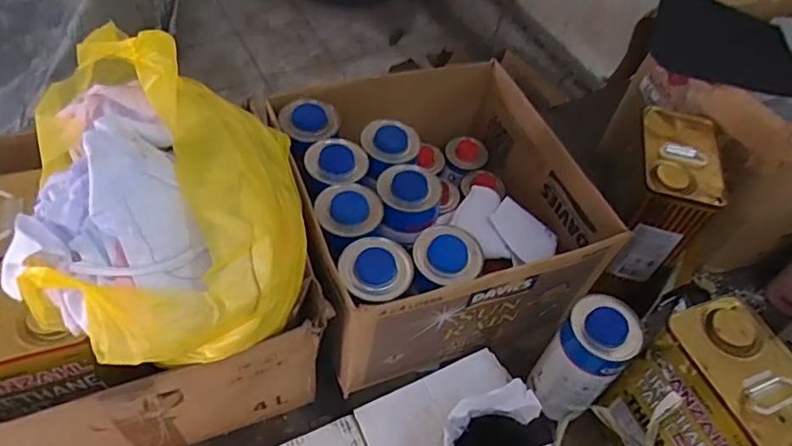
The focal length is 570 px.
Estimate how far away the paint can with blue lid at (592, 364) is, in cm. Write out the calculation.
Endpoints: (634, 311), (543, 413)
Actual size ≈ 16.9 cm
Size in pixels = √((634 − 543)² + (413 − 311)²) = 137 px
Distance = focal length × actual size ÷ size in pixels = 570 × 16.9 ÷ 137 = 70.3 cm
